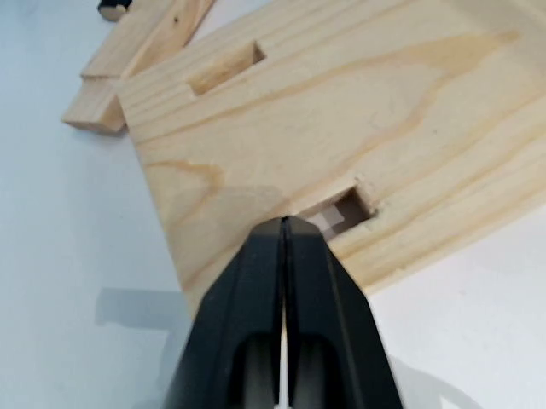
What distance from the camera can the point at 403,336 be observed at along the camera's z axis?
10.0 cm

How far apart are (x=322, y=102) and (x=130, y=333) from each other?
0.14 metres

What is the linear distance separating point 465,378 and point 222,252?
0.10m

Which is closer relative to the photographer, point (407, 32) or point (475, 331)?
point (475, 331)

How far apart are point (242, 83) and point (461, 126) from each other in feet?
0.33

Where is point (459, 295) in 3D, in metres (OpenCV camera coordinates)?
(0.070, 0.030, 0.100)

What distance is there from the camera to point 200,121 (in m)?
0.13

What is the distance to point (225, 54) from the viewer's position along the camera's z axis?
14.3cm

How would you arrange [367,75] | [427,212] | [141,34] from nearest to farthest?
[427,212]
[367,75]
[141,34]

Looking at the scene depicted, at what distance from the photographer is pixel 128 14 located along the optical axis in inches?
7.28

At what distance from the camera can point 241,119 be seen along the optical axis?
12.5cm

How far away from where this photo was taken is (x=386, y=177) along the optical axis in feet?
0.34

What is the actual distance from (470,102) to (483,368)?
0.10 meters

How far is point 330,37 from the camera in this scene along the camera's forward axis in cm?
13.1

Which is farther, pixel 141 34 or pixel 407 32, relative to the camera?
pixel 141 34

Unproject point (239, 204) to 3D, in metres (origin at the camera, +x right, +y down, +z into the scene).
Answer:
(-0.017, -0.005, 0.110)

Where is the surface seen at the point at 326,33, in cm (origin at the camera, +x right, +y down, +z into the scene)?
(2.4, -9.3, 13.2)

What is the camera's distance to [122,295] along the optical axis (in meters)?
0.13

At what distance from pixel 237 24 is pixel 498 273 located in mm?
177

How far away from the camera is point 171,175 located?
0.403 feet

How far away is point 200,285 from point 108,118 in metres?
0.12

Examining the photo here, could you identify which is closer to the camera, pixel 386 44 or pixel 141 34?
pixel 386 44

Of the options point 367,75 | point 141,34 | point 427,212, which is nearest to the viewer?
point 427,212
